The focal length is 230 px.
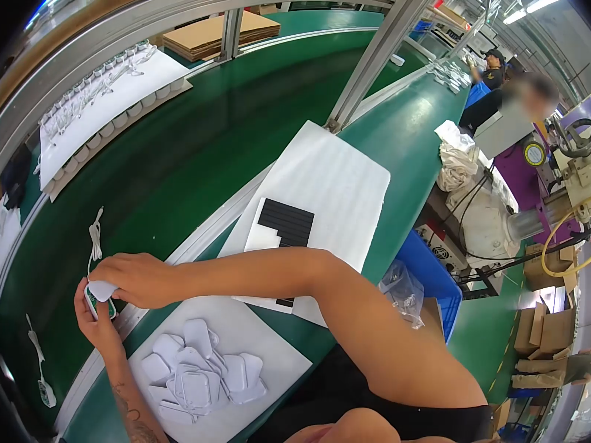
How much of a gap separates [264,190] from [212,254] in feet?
0.52

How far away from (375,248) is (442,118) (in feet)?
2.53

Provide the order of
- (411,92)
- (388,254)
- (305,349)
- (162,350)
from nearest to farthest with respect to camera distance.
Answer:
(162,350)
(305,349)
(388,254)
(411,92)

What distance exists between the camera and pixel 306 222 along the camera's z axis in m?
0.44

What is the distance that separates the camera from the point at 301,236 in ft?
1.41

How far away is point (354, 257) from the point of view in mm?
441

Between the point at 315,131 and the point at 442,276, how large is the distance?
0.76 metres

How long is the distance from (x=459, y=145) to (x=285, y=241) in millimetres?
803

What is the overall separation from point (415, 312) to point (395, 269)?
214 millimetres

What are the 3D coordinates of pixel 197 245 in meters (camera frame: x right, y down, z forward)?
(-0.180, 0.043, 0.389)

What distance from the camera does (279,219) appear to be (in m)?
0.43

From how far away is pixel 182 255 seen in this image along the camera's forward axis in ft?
1.25

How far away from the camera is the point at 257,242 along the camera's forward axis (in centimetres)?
41.0

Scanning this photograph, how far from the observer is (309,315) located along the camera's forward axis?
384mm

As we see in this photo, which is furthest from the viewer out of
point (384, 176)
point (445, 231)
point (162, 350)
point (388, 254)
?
point (445, 231)

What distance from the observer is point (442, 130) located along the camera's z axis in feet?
2.35

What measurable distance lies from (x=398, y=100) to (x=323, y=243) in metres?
0.67

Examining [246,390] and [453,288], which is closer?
[246,390]

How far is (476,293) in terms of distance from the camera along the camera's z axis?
28.27 inches

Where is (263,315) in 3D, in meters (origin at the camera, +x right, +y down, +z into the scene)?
(-0.058, 0.164, 0.372)

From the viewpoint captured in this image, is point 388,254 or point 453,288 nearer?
point 388,254

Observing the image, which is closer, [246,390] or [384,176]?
[246,390]

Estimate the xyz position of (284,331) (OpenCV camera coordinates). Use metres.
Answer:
(-0.021, 0.196, 0.371)
